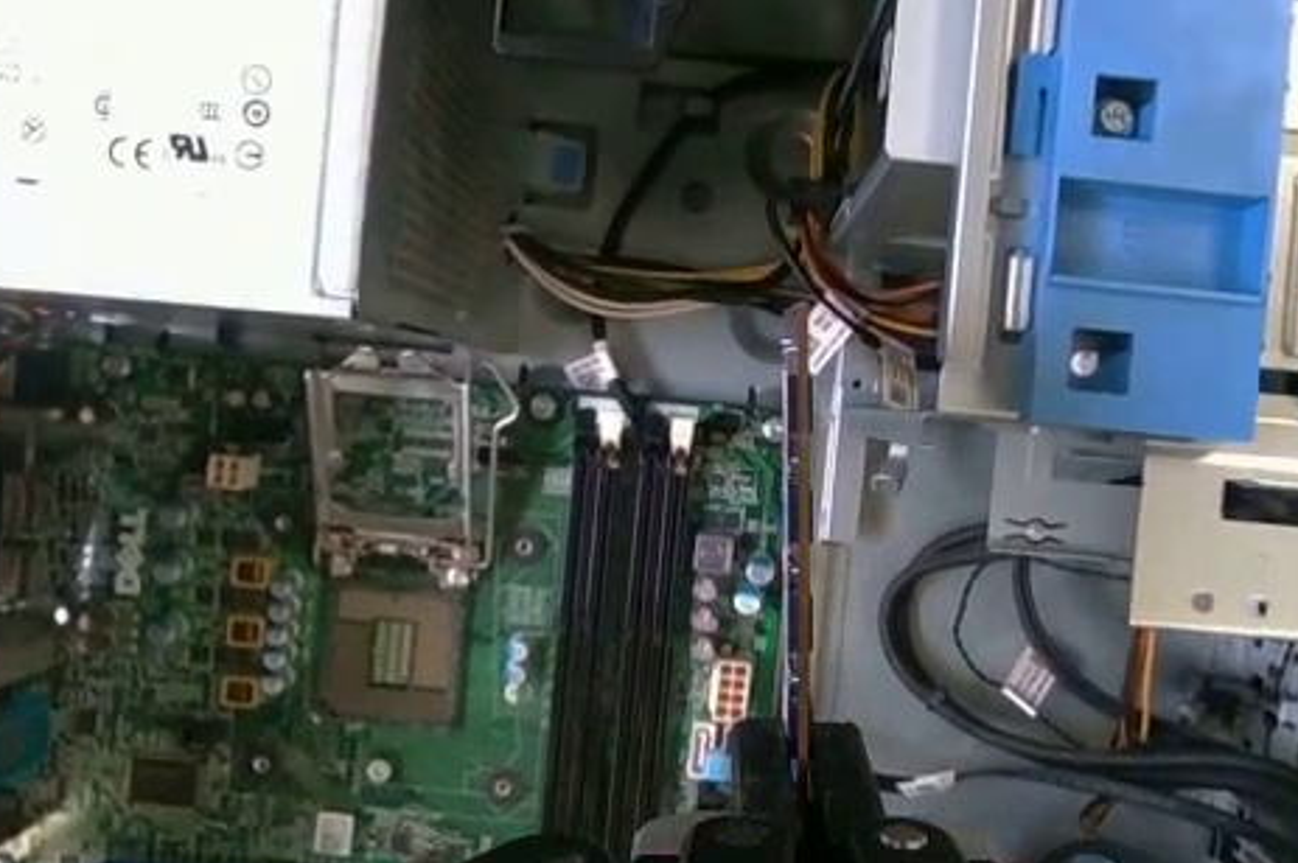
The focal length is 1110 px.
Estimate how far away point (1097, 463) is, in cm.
30.1
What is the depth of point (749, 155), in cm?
35.2
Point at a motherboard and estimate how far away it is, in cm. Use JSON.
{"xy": [312, 707], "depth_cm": 34.2}
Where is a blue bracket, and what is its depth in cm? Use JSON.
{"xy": [1148, 113], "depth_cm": 19.1}
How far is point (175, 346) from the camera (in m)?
0.349
